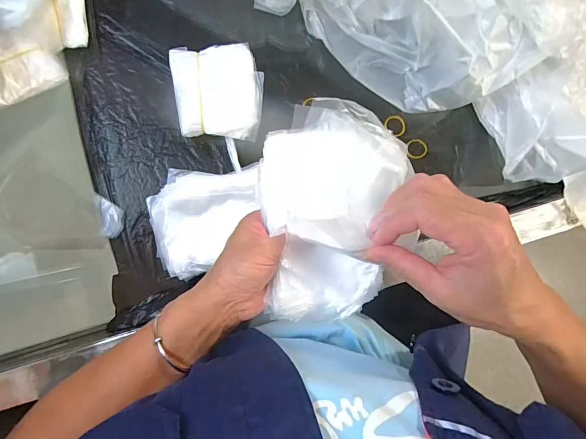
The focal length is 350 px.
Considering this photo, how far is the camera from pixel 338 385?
0.23 m

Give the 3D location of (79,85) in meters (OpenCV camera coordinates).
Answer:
(-0.248, -0.154, 0.389)

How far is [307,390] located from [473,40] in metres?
0.39

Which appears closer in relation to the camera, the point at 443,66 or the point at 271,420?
the point at 271,420

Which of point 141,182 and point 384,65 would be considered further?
point 384,65

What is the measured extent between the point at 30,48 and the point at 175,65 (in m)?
0.14

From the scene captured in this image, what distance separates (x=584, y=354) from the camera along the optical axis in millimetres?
240

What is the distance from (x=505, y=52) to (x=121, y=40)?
1.402ft

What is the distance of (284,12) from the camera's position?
1.353 feet

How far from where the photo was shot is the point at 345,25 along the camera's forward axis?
42.5 cm

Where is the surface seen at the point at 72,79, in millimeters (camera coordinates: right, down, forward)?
(-255, -161, 386)

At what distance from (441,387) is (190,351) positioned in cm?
18.3

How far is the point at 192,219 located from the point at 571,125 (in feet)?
1.34

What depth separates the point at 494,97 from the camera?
0.46 m

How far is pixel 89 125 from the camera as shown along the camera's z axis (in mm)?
388

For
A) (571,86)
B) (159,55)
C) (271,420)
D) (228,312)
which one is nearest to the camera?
(271,420)

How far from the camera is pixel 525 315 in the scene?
22.2 centimetres

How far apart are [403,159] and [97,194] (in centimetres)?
32.5

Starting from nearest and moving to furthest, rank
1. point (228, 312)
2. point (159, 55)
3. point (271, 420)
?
point (271, 420) < point (228, 312) < point (159, 55)

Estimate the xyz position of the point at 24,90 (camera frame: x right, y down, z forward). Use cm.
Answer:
(-27.5, -13.1, 33.9)

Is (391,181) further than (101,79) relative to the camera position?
No

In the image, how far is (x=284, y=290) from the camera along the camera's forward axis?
0.995 ft

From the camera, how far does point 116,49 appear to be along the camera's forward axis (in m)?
0.40
